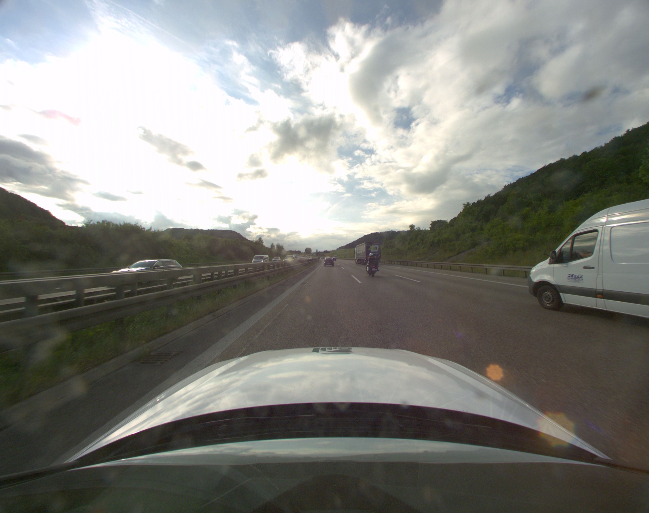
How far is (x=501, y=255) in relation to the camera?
25.1 meters

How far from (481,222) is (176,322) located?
171 ft

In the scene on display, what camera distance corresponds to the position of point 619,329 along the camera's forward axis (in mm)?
4775

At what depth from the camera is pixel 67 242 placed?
80.6 feet

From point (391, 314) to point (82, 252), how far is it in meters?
31.7

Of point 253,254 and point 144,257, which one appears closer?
point 144,257

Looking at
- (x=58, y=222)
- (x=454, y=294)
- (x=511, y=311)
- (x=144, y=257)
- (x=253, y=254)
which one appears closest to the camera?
(x=511, y=311)

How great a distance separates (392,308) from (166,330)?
217 inches

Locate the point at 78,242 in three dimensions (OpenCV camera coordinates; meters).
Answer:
(-26.20, -1.34, 25.36)

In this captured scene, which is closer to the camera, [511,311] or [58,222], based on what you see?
[511,311]

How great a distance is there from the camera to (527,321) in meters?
5.47

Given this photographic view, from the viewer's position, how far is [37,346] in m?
3.32

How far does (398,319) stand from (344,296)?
12.9 feet

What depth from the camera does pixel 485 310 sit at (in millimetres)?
6582

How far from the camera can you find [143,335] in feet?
13.9

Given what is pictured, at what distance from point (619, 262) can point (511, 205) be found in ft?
134

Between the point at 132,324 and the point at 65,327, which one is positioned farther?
the point at 132,324

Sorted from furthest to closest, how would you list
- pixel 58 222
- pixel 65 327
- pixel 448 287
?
pixel 58 222 > pixel 448 287 > pixel 65 327

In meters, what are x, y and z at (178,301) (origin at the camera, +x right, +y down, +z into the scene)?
(-3.49, 1.06, 5.63)

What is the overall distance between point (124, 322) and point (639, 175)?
3556 cm

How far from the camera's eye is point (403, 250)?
2492 inches

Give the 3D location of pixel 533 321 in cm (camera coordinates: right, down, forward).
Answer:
(457, 147, 544)

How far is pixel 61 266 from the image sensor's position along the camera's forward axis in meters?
22.4
